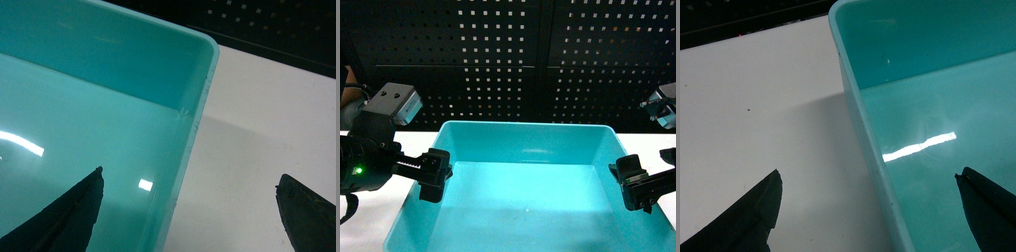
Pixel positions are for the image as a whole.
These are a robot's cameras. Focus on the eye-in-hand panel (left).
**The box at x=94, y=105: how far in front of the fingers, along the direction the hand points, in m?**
The box at x=94, y=105 is 0.126 metres ahead.

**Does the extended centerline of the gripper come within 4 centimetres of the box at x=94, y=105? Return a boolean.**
false

